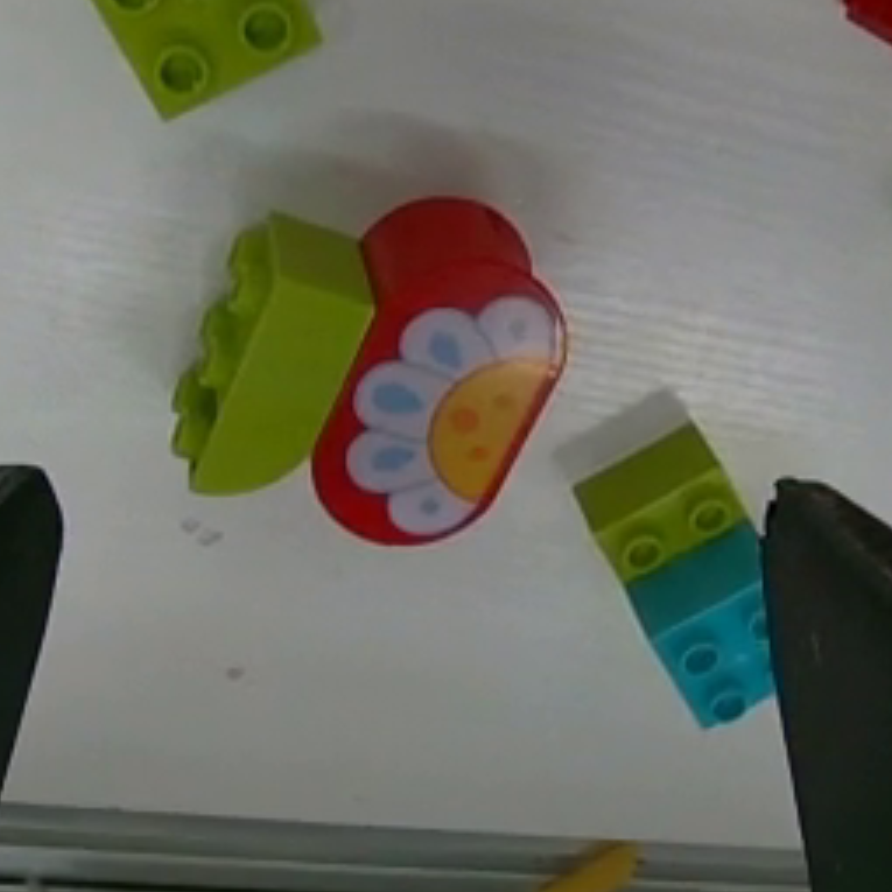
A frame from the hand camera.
With a barrier placed midway between the lime brick located at column 267, row 348 and the red rounded brick located at column 435, row 414, which side of it in the image, right or left, would the arm reach to grab the lime brick located at column 267, row 348?

Left

If you pull the lime brick located at column 267, row 348 toward the centre of the photo, on which side of it are you, left or right?

Right

